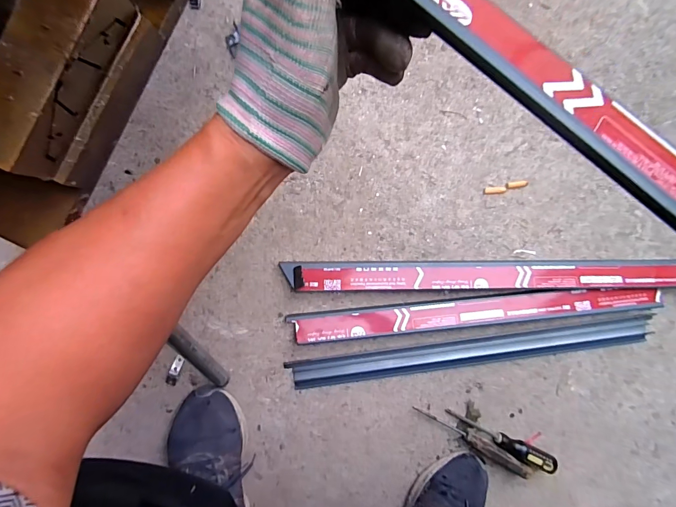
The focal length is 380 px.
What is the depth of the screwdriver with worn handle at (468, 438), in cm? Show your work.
Edge pixels: (412, 406), (532, 473)
Physical span ≈ 22.8 cm
Span in the image = √((532 − 412)² + (473 − 406)²) = 137 px
Depth = focal length × physical span / span in the image = 380 × 22.8 / 137 = 63.2 cm
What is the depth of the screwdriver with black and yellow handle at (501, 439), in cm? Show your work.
Edge pixels: (447, 409), (556, 471)
Physical span ≈ 21.0 cm
Span in the image = √((556 − 447)² + (471 − 409)²) = 125 px
Depth = focal length × physical span / span in the image = 380 × 21.0 / 125 = 63.8 cm
